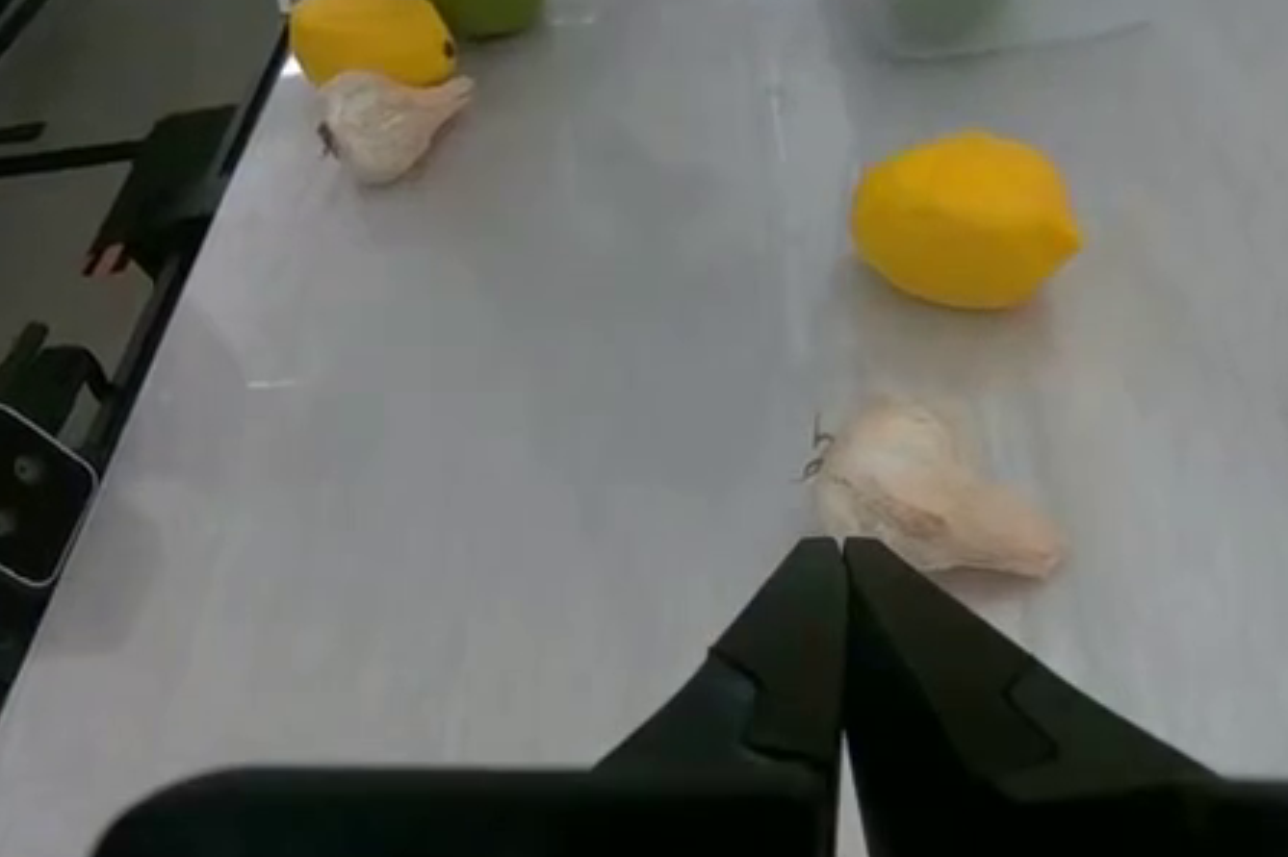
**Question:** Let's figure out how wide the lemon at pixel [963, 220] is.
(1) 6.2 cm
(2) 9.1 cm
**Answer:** (1) 6.2 cm

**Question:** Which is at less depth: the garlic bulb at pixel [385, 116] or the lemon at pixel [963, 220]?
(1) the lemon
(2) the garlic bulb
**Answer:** (1) the lemon

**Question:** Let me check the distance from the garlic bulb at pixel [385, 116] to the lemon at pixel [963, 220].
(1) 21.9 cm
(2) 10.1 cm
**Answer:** (1) 21.9 cm

